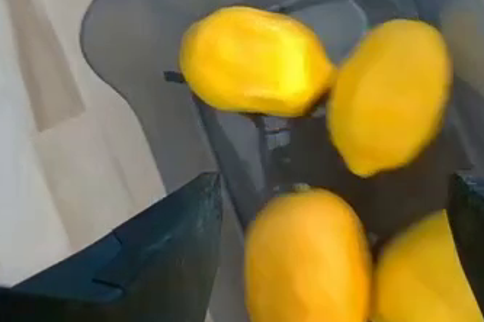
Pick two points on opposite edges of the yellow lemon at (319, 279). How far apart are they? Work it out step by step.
Real size ~ 5.2 cm
Edges: (244, 279), (369, 279)
Size in pixels = 369 - 244 = 125 px
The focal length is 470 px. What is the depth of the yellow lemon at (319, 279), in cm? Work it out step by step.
Depth = focal length * real size / size in pixels = 470 * 5.2 / 125 = 19.6 cm
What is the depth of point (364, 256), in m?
0.196
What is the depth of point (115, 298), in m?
0.055
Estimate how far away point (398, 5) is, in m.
0.237
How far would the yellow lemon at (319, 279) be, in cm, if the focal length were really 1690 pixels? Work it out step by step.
Depth = focal length * real size / size in pixels = 1690 * 5.2 / 125 = 70.3 cm
